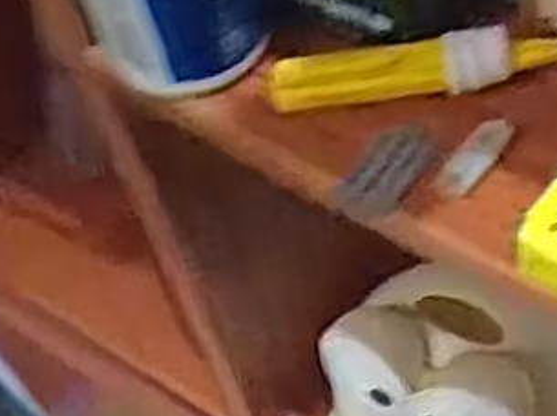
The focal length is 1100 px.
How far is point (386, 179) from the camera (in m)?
0.397
